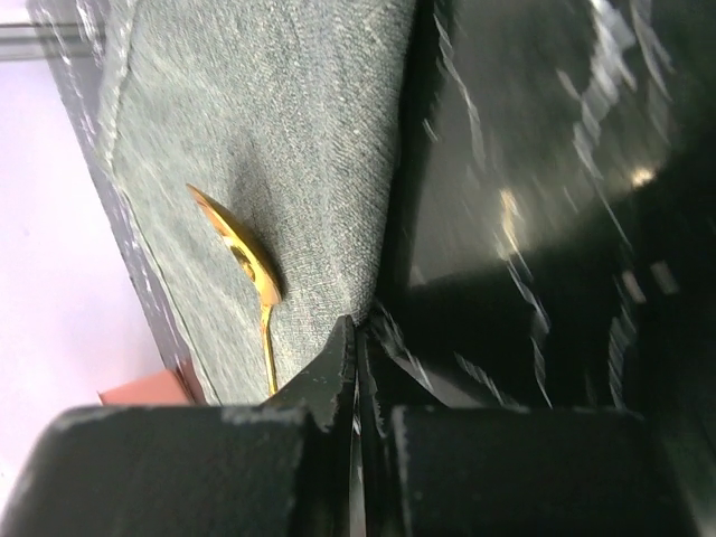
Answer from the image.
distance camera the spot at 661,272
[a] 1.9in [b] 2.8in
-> [b]
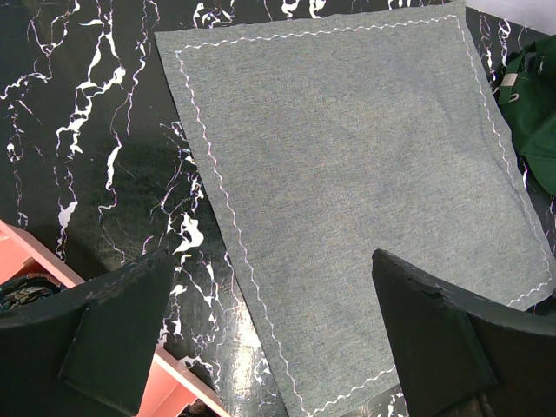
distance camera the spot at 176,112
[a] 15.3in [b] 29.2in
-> [a]
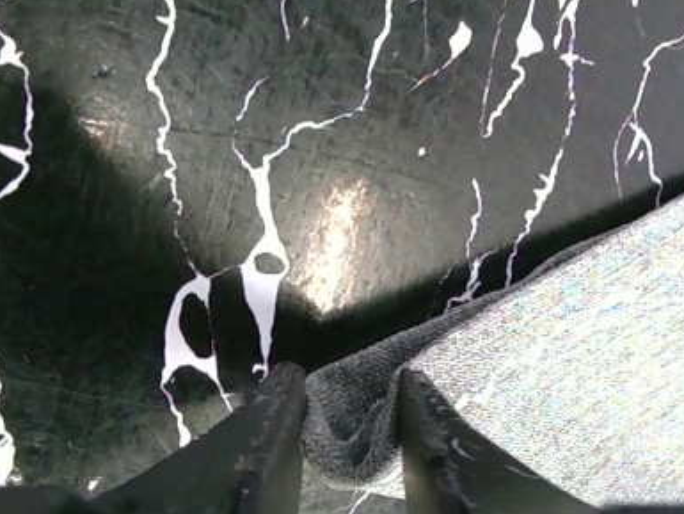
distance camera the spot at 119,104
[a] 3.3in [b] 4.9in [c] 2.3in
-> [b]
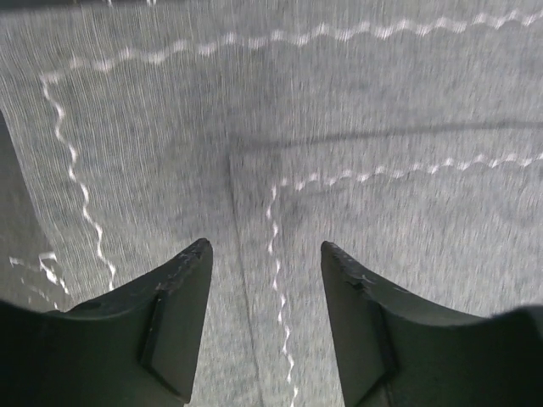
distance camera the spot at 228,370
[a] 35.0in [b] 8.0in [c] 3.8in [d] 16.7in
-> [b]
